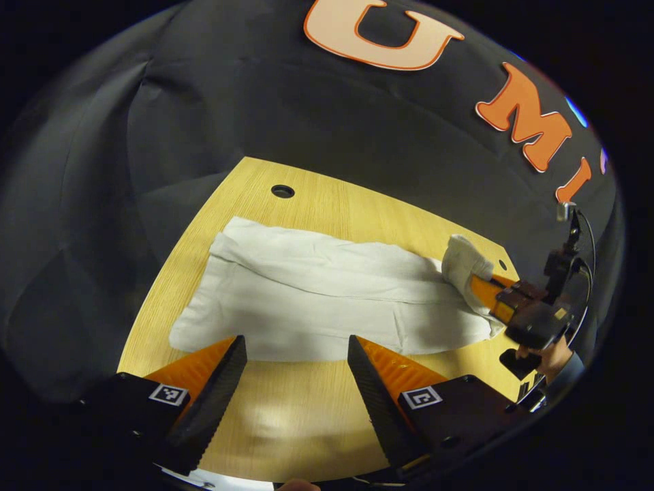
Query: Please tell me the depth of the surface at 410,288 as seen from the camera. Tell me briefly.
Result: From the lens, the surface at 410,288 is about 338mm away.
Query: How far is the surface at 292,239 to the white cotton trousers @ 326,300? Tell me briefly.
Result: The real-world distance between the surface at 292,239 and the white cotton trousers @ 326,300 is approximately 116mm.
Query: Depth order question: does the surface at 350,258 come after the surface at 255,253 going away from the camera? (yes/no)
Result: Yes.
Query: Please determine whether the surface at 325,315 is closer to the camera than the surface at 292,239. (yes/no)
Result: Yes.
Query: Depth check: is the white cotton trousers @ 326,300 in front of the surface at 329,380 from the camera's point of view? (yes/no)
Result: No.
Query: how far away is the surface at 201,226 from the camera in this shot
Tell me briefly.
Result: The surface at 201,226 sits 300mm from the camera.
